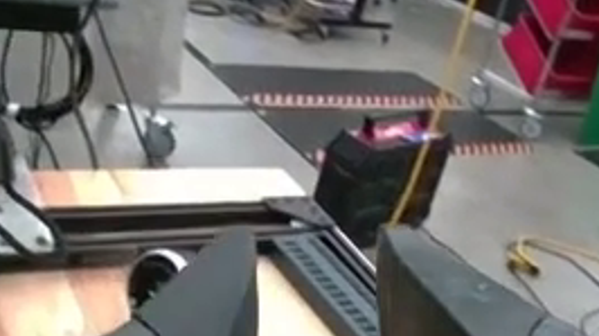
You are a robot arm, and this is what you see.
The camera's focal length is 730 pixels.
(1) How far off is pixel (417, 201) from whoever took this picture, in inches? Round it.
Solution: I'd say 104 in.
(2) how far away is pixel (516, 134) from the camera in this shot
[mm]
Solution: Its depth is about 4197 mm.
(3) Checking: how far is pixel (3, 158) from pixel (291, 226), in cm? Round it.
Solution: 31 cm
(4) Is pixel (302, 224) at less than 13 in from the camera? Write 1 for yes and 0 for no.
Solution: 0
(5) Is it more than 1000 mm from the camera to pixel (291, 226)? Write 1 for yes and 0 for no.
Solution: 0
